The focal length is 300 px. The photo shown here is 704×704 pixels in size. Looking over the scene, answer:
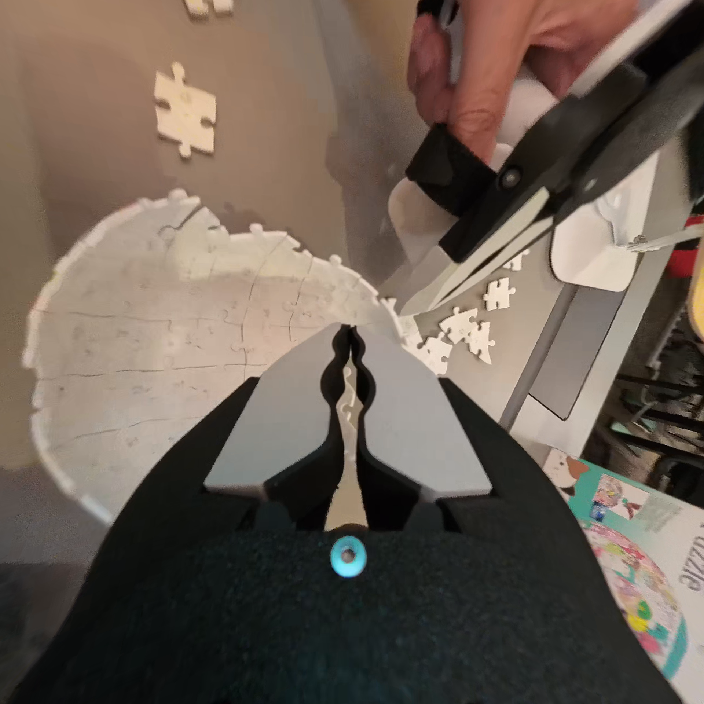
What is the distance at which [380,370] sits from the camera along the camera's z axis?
0.320 ft

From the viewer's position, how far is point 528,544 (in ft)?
0.180

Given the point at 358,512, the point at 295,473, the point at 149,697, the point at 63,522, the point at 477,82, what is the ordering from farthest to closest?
1. the point at 358,512
2. the point at 63,522
3. the point at 477,82
4. the point at 295,473
5. the point at 149,697

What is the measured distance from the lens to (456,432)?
0.251ft

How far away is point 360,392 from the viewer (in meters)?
0.105

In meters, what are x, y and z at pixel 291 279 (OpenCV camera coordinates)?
(-0.032, -0.038, 0.156)

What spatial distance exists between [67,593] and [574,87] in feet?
1.074

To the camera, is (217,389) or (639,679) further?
(217,389)

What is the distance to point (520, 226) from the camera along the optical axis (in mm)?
132

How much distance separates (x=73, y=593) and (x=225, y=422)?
0.628ft

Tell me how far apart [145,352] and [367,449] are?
0.389ft

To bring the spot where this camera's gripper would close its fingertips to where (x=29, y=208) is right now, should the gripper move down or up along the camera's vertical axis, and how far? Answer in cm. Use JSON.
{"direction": "up", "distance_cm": 5.6}

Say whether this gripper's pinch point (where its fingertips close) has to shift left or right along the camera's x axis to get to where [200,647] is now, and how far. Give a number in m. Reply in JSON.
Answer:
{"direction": "left", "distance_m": 0.020}

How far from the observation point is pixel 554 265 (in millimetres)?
303

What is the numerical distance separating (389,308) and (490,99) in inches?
3.44

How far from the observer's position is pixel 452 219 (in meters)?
0.140

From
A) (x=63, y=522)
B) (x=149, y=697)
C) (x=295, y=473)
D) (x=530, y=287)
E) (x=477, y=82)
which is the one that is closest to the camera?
(x=149, y=697)

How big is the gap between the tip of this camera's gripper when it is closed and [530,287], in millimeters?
243

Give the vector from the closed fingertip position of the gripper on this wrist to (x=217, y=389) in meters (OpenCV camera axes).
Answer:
(-0.078, 0.032, 0.030)

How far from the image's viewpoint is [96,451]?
0.102 meters

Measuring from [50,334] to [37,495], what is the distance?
0.123 meters

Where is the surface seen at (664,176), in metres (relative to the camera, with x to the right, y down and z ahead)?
(0.393, -0.220, 0.371)

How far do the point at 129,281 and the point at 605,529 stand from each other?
0.427 meters

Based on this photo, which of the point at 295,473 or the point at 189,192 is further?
the point at 189,192

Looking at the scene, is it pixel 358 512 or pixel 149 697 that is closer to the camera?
pixel 149 697

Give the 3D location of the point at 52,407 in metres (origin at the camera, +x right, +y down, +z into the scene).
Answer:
(-0.093, 0.017, 0.091)

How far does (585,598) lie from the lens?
0.048 m
